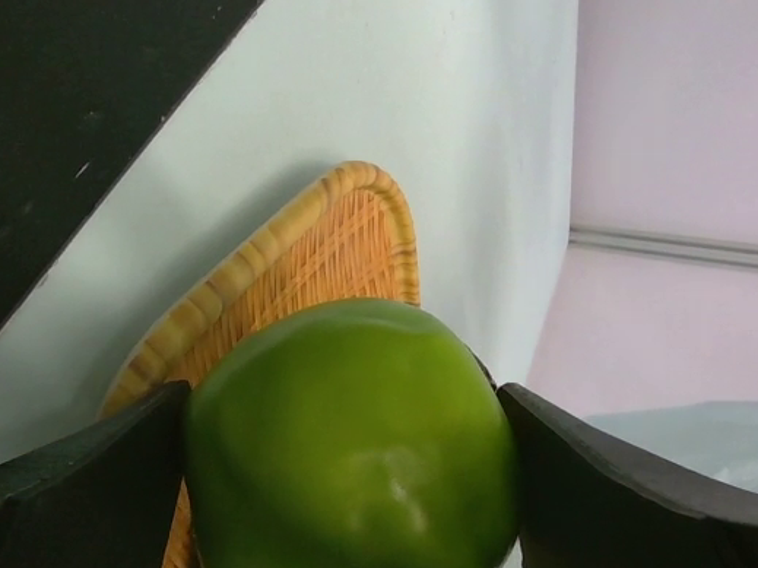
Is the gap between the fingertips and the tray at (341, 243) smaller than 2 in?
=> no
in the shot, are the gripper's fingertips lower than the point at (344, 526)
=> no
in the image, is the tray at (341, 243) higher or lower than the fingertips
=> higher
